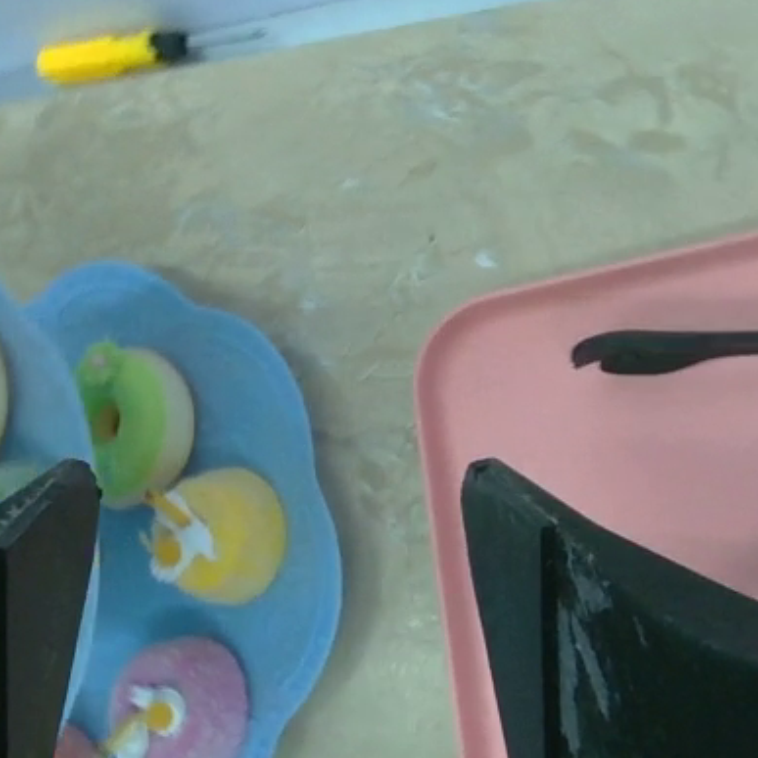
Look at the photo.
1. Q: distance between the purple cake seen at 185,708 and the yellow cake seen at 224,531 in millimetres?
66mm
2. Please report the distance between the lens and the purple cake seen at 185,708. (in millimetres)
316mm
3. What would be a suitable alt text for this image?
A robot gripper above a table with colourful cakes on a blue plate beside a pink tray.
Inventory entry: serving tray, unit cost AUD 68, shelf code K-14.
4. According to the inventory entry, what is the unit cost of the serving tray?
The serving tray's unit cost is AUD 68.
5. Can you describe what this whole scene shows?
A dark two-jawed gripper is held over a worn beige surface with a blue scalloped plate of toy-like cakes on the left and a pink tray on the right. The cakes include green, yellow and purple ones, and a black utensil-like object lies on the tray. A yellow-handled tool rests near the top edge.
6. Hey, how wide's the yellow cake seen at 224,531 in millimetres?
53mm
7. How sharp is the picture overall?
Slightly soft and blurry
